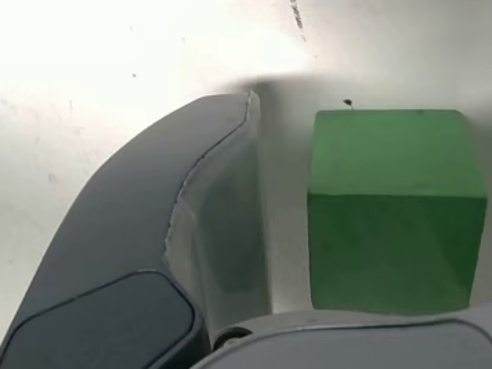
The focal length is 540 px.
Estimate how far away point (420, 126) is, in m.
0.14
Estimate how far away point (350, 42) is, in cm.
14.2
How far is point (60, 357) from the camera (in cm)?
6.6
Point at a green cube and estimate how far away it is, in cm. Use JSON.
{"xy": [395, 210], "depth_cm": 11.8}
